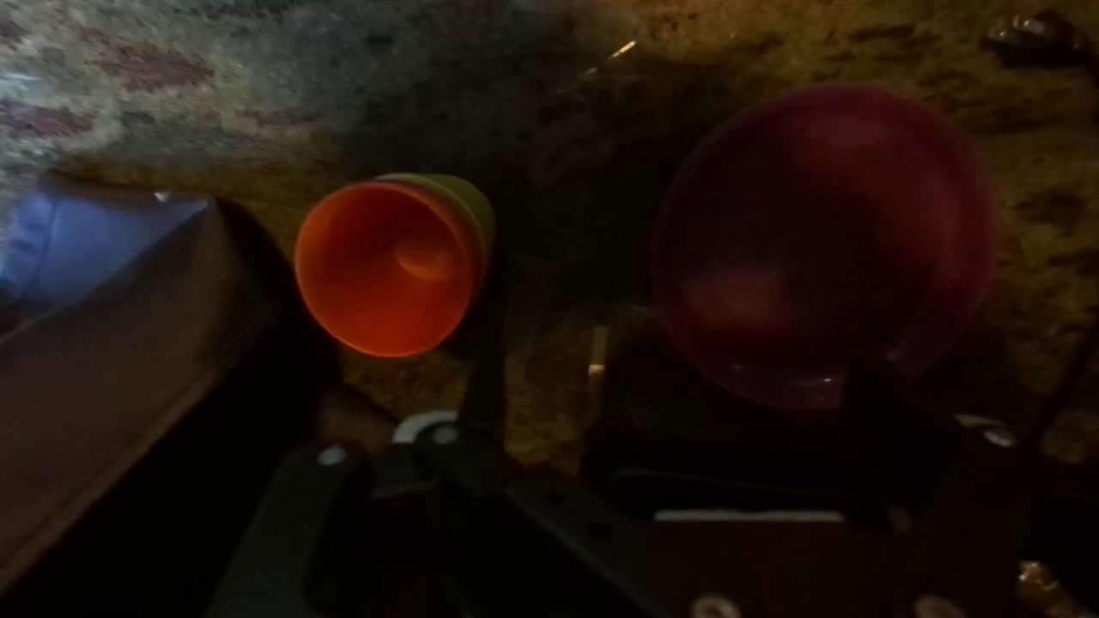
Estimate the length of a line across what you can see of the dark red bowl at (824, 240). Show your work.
Physical size ≈ 18.9 cm
Opposite edges: (661, 315), (980, 175)
Size in pixels = √((980 - 661)² + (315 - 175)²) = 348 px
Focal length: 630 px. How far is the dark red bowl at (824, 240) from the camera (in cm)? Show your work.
Distance from the camera = focal length × physical size / size in pixels = 630 × 18.9 / 348 = 34.2 cm
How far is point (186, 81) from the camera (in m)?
0.375
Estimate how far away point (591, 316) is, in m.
0.398
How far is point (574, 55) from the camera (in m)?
0.352
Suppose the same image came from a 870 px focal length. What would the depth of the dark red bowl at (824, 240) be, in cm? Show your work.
Distance from the camera = focal length × physical size / size in pixels = 870 × 18.9 / 348 = 47.2 cm
